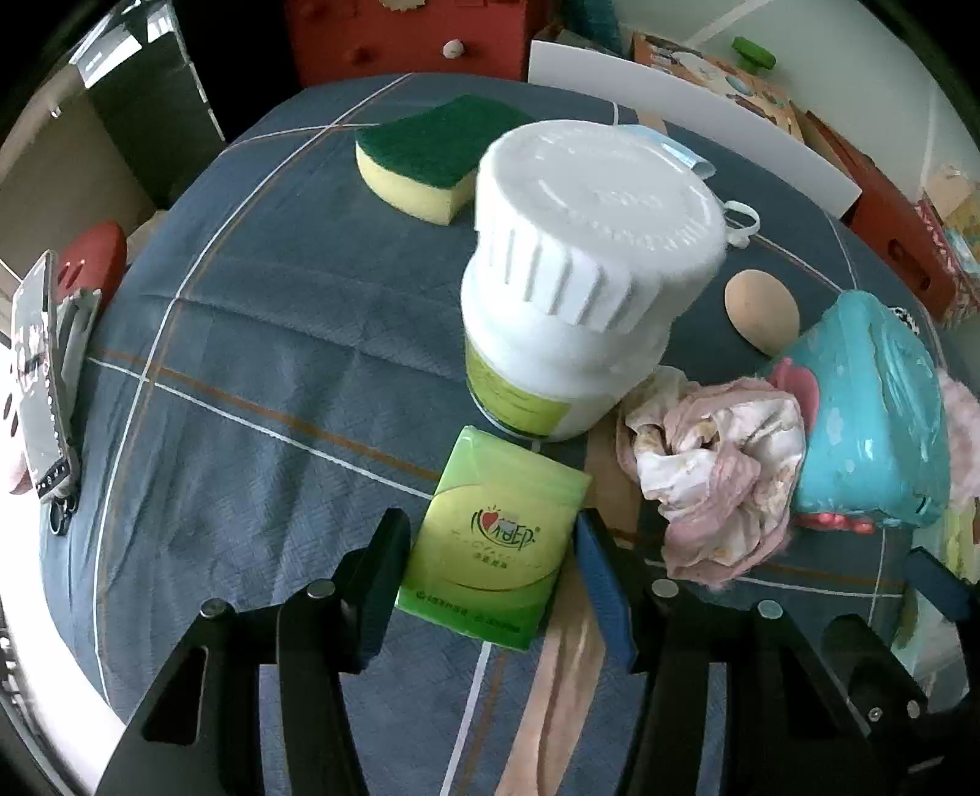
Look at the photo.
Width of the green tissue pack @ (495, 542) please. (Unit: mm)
45
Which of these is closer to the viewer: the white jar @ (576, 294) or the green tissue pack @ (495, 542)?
white jar
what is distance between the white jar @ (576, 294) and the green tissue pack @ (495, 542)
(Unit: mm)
78
